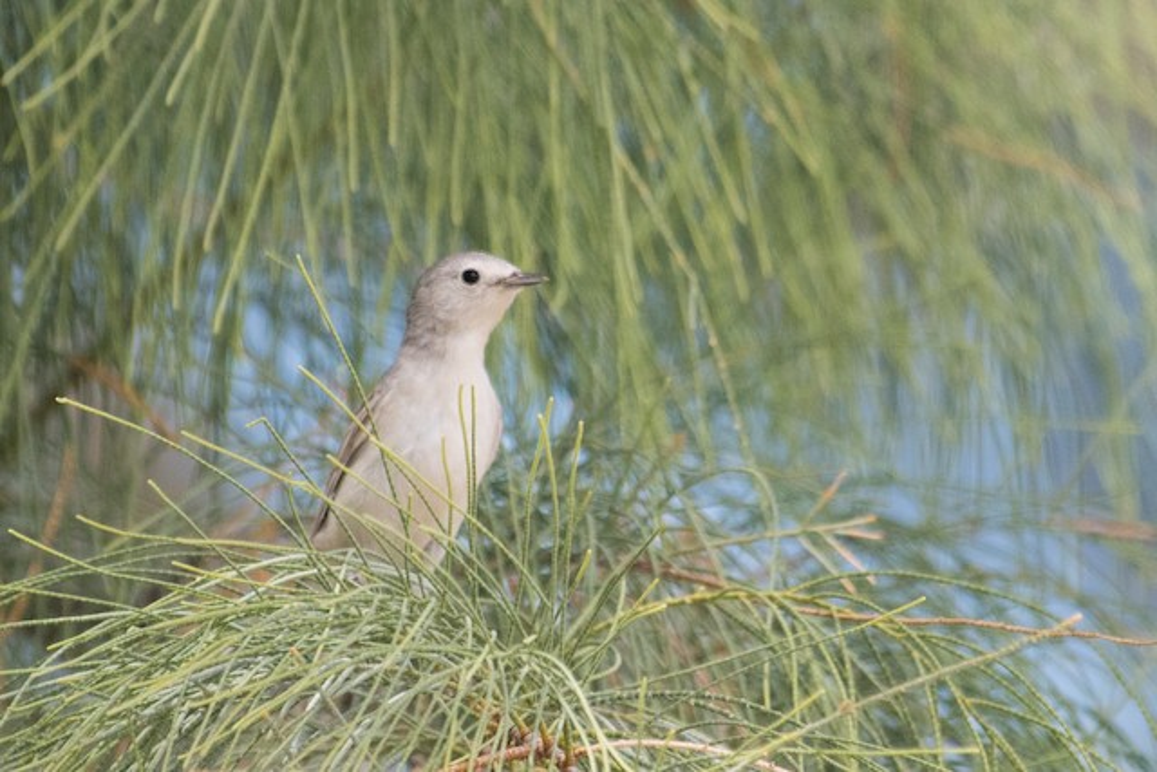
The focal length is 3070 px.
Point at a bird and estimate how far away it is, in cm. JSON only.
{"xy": [423, 418], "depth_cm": 76.1}
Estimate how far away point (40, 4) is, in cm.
73.0
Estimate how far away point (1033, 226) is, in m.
0.875
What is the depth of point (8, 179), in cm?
75.6
